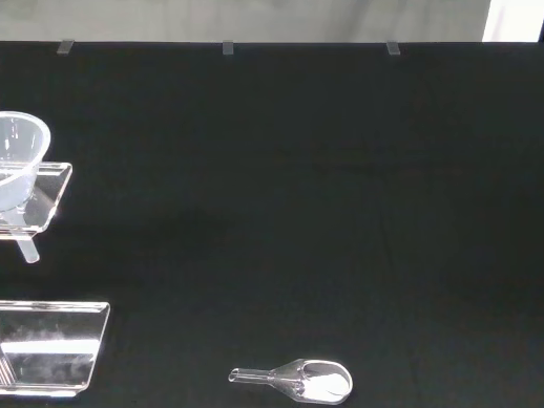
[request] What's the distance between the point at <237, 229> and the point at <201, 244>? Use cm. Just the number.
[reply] 4.7
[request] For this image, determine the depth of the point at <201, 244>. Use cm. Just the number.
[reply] 69.9
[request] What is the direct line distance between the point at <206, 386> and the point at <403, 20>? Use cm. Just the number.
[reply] 102.4
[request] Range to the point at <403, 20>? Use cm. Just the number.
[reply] 136.0
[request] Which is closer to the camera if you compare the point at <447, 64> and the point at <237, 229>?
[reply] point at <237, 229>
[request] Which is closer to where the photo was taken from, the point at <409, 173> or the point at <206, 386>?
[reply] point at <206, 386>
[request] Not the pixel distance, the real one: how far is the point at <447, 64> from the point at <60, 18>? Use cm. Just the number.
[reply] 76.1
